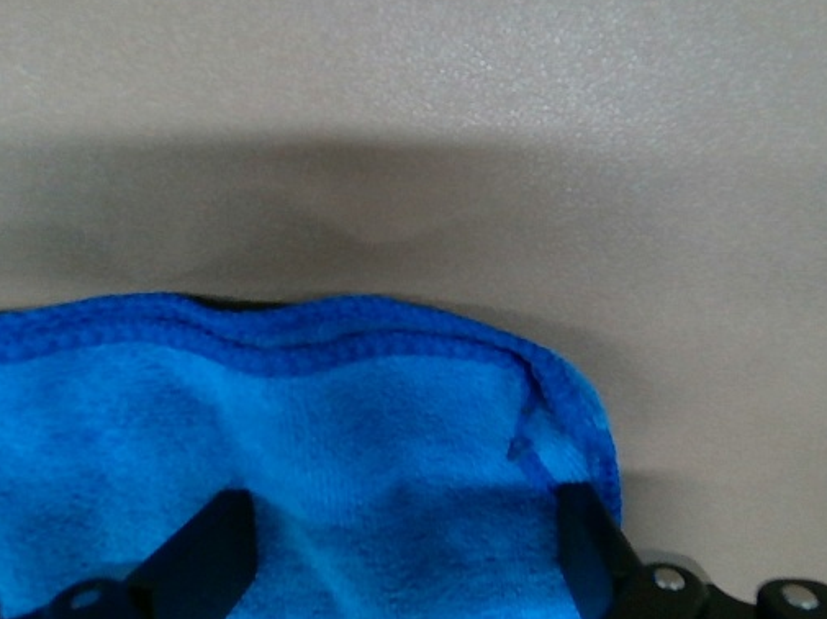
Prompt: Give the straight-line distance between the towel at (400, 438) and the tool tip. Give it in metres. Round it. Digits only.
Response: 0.03

